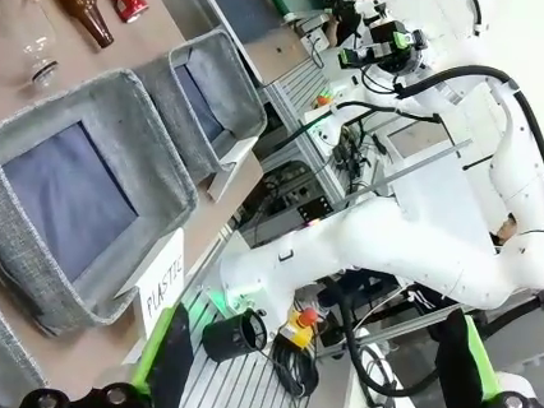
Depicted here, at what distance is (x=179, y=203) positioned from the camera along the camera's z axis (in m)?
0.65

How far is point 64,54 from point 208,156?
0.28m

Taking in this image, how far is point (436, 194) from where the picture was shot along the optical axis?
2.10 m

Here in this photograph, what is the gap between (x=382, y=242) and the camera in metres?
0.82

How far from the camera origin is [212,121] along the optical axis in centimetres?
94.6

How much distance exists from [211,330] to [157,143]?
43.8 centimetres

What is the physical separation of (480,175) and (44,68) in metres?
3.61

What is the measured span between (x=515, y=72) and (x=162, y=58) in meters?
3.35

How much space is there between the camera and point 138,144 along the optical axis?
630 millimetres

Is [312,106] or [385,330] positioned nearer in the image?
[385,330]

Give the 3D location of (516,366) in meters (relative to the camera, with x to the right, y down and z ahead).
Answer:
(1.770, 1.181, 2.897)

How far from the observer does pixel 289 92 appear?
6.863 feet

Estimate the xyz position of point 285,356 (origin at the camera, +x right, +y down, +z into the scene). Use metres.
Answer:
(0.031, 0.368, 1.078)

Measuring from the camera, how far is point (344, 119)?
2187mm

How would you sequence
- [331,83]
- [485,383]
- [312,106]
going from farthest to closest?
[331,83]
[312,106]
[485,383]

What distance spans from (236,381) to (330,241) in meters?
0.36

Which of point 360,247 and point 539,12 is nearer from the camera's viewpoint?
point 360,247

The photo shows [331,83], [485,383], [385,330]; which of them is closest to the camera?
[485,383]

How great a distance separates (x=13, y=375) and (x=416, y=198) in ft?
6.70

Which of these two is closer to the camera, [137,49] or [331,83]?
[137,49]

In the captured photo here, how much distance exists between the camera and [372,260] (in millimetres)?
839

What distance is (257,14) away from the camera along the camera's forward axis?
5.993 feet

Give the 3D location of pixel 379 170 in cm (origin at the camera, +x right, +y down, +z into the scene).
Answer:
(60.8, -19.2, 256.4)
